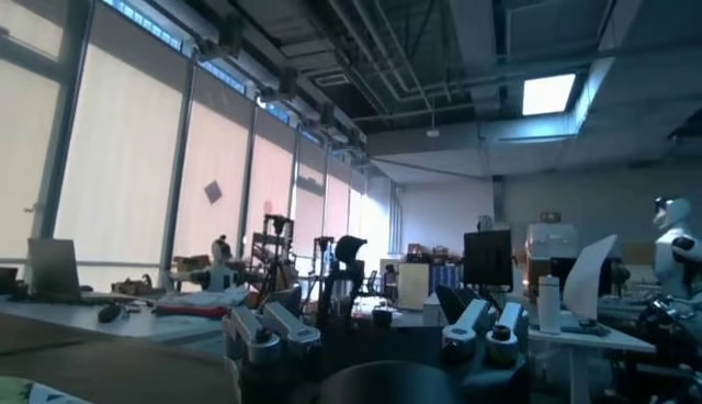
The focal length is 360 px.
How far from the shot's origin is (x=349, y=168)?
343.43 inches

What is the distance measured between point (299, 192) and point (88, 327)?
5985 mm

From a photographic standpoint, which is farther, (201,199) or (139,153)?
(201,199)

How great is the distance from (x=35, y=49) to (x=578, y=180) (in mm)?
8686

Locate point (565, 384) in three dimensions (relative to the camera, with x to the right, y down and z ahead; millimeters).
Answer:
(1773, 1470, 2981)

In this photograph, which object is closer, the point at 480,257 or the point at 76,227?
the point at 480,257

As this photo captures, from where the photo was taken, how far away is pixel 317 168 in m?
7.553

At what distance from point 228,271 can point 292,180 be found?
12.208ft

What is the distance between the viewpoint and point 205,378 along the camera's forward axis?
647 millimetres

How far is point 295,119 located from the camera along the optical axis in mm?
6898

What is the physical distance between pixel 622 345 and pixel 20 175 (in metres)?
4.403

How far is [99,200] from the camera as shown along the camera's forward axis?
378.5 cm

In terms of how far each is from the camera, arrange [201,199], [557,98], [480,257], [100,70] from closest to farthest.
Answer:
[480,257], [100,70], [201,199], [557,98]

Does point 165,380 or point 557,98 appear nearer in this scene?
point 165,380

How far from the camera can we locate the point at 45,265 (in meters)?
1.576

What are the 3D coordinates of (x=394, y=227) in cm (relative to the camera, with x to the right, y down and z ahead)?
(94.0, 44.3, 819.8)

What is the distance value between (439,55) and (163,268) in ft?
14.878

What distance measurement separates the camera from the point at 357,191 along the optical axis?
28.227 ft

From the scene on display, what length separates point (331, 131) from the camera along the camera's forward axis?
7.034 m

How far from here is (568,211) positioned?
24.124 feet

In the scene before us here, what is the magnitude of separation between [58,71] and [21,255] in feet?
5.793

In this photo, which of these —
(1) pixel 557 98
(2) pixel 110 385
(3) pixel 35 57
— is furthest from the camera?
(1) pixel 557 98

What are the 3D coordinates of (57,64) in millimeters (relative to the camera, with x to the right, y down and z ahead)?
(-2861, -1392, 3466)
